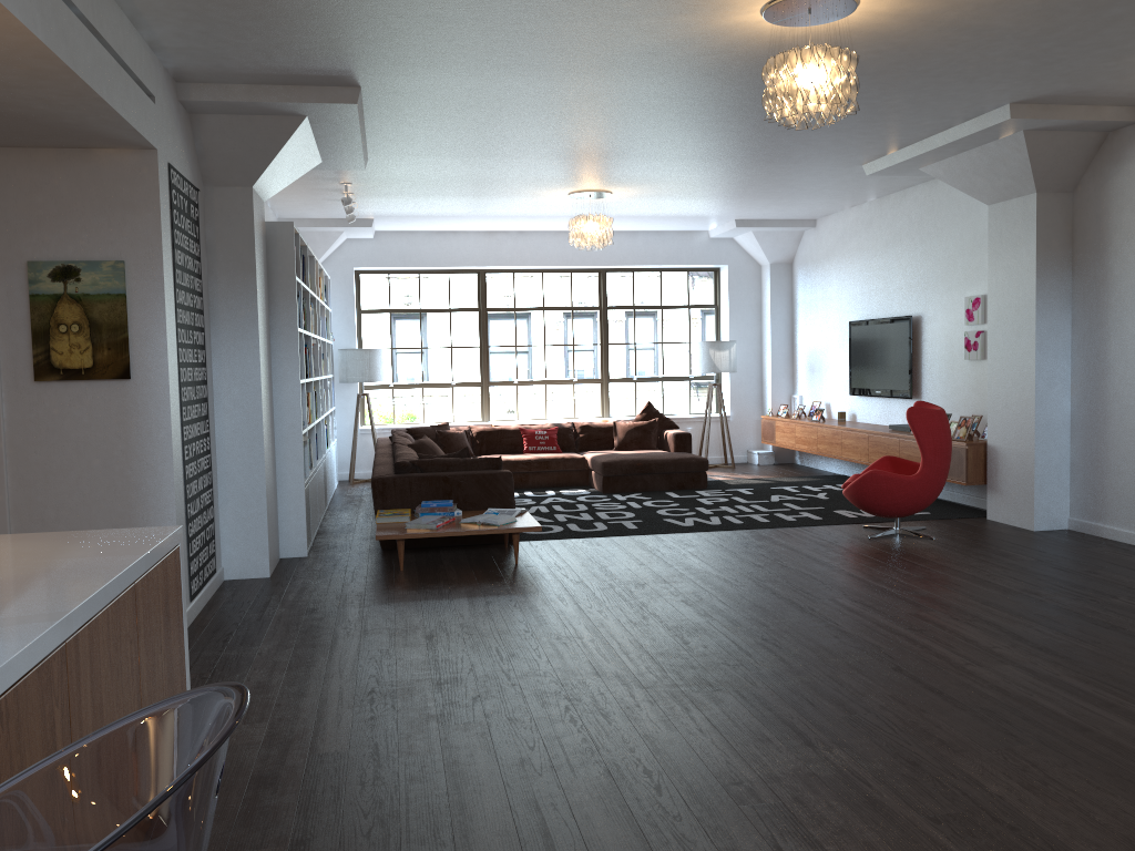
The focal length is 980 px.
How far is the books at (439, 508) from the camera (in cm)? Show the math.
Endpoints: (415, 511), (458, 510)
Real size ≈ 31.6 cm
Size in the image = √((458 - 415)² + (511 - 510)²) = 43 px
Distance from the camera = focal length × real size / size in the image = 980 × 31.6 / 43 = 720.2 cm
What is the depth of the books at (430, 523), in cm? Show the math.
Endpoints: (407, 522), (452, 522)
Real size ≈ 30.8 cm
Size in the image = 452 - 407 = 45 px
Distance from the camera = focal length × real size / size in the image = 980 × 30.8 / 45 = 670.8 cm
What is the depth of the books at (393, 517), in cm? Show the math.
Endpoints: (375, 517), (411, 515)
Real size ≈ 25.7 cm
Size in the image = √((411 - 375)² + (517 - 515)²) = 36 px
Distance from the camera = focal length × real size / size in the image = 980 × 25.7 / 36 = 699.6 cm
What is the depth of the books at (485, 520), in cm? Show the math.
Endpoints: (462, 518), (516, 521)
Real size ≈ 37.7 cm
Size in the image = √((516 - 462)² + (521 - 518)²) = 54 px
Distance from the camera = focal length × real size / size in the image = 980 × 37.7 / 54 = 684.2 cm
